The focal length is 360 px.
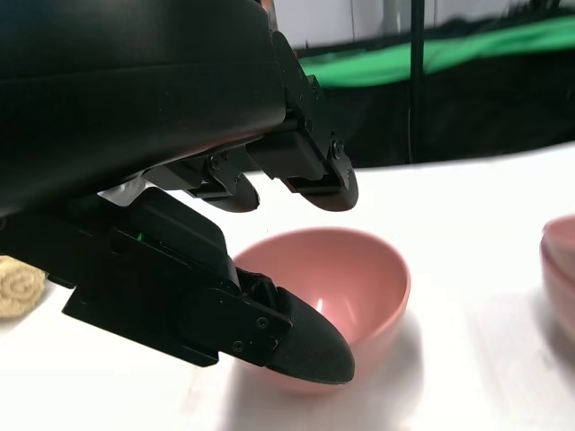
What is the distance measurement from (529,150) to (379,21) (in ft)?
1.38

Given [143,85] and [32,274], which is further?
[32,274]

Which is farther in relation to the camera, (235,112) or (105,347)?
(105,347)

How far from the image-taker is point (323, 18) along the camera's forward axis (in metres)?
0.77

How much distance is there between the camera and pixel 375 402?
0.19 m

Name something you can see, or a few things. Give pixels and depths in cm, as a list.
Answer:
- yellowish cloth [18, 287]: 25.9 cm

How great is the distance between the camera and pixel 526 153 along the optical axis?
754mm

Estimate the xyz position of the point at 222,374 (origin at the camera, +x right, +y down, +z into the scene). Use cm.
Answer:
(-4.2, 9.5, 21.1)

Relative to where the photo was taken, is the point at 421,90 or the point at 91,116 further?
the point at 421,90

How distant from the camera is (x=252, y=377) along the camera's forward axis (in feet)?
0.69

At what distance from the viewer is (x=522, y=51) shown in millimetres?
690

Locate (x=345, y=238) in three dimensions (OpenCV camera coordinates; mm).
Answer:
(36, 15, 240)

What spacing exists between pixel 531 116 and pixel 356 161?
366 mm

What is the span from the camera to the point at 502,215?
345 millimetres

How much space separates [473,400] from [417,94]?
2.239 feet

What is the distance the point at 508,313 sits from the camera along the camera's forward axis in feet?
0.78

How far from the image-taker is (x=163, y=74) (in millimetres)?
63
